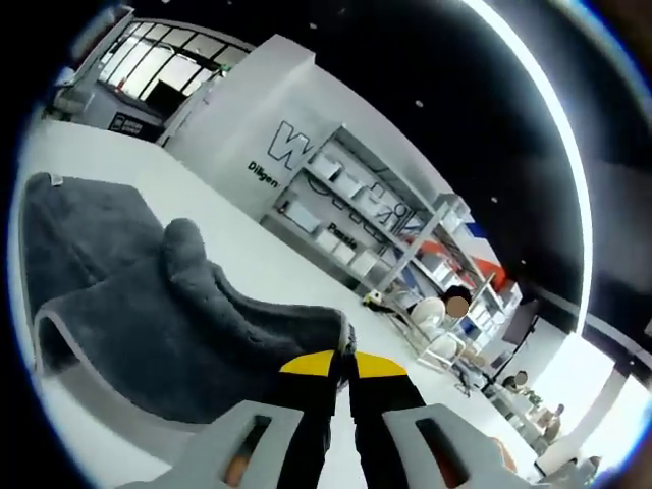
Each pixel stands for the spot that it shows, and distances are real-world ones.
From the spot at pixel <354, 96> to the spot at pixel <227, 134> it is 1.7 m.
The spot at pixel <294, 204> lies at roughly 2.2 m from the camera.
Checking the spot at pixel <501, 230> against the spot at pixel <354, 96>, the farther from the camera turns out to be the spot at pixel <501, 230>.
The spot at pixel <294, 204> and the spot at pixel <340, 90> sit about 1.7 m from each other.
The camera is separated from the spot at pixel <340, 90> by 2.2 m.
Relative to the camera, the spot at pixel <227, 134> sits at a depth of 2.0 m.
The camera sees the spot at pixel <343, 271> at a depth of 2.8 m.
